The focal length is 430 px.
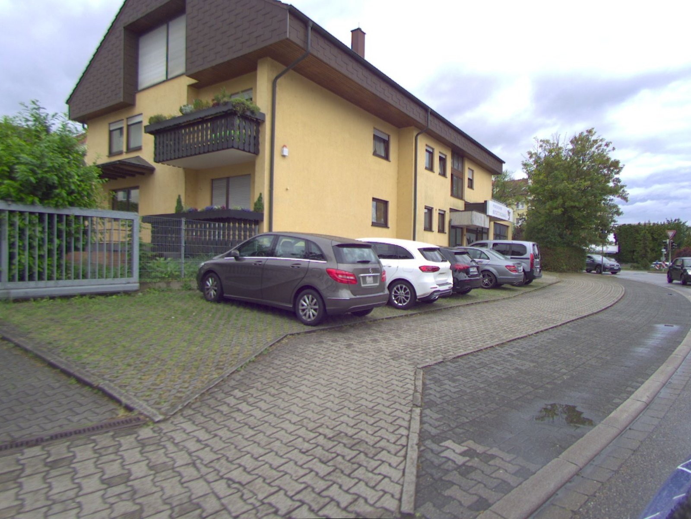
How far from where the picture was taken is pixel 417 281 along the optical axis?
379 inches

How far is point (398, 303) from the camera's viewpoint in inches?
388

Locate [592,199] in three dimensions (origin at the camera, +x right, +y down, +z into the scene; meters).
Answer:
(17.69, -4.16, 30.56)

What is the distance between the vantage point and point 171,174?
50.2 ft

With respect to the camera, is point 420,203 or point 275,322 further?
point 420,203

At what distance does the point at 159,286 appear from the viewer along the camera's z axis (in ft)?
32.8

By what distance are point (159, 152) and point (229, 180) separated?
92.8 inches

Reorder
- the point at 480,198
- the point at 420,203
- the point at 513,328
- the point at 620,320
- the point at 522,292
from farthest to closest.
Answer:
the point at 480,198
the point at 420,203
the point at 522,292
the point at 620,320
the point at 513,328

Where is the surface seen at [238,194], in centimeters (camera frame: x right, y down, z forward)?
(-353, -204, 1412)

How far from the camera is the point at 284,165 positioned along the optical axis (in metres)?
13.2

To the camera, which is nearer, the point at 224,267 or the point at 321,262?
the point at 321,262

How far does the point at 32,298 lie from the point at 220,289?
10.5ft

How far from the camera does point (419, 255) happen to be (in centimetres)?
977

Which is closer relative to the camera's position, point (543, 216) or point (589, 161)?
point (589, 161)

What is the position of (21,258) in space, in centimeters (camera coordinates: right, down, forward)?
(-580, -1, 769)

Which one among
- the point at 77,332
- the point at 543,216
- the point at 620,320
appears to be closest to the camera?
the point at 77,332

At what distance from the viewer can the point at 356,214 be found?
54.5 feet

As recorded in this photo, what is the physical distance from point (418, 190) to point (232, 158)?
29.4 feet

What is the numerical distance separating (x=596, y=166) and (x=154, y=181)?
94.6 feet

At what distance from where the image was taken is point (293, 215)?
13638 millimetres

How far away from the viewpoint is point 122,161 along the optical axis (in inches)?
590

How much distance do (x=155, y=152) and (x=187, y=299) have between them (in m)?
7.24

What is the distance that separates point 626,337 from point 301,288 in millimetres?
5976
